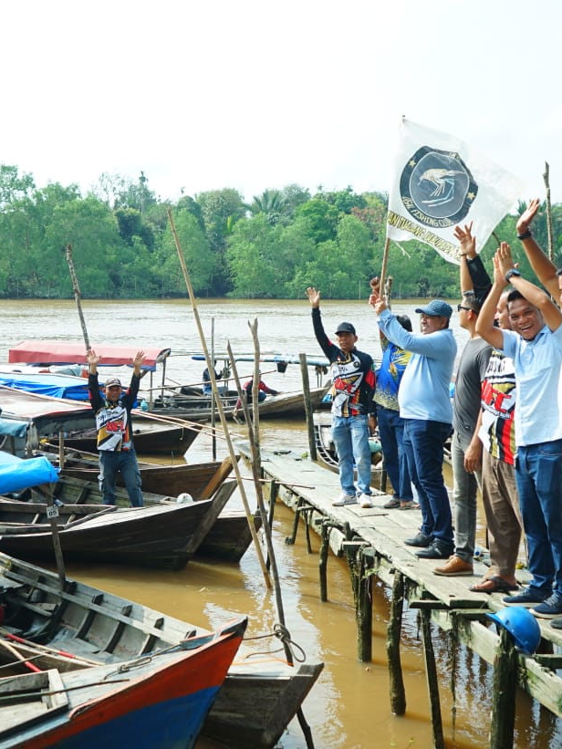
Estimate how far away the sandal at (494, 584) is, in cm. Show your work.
Endpoints: (470, 587), (518, 587)
Actual size ≈ 33.0 cm
Size in the image = 518 − 470 = 48 px
Focal length ≈ 920 px
Distance = focal length × actual size ÷ size in the image = 920 × 33.0 ÷ 48 = 632.5 cm
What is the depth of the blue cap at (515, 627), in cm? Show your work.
Endpoints: (496, 611), (534, 653)
Actual size ≈ 31.5 cm
Size in the image = √((534 − 496)² + (653 − 611)²) = 57 px
Distance = focal length × actual size ÷ size in the image = 920 × 31.5 ÷ 57 = 508.4 cm
